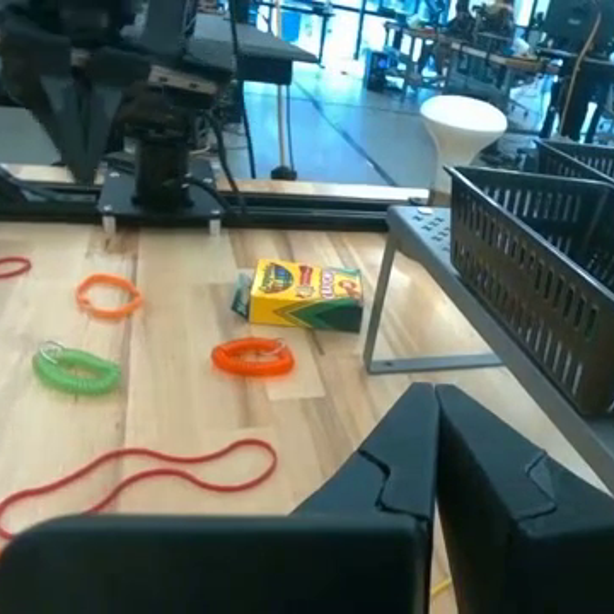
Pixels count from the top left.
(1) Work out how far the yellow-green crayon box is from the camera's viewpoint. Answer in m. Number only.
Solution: 0.476
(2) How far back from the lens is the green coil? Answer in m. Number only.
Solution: 0.381
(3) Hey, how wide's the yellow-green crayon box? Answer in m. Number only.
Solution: 0.095
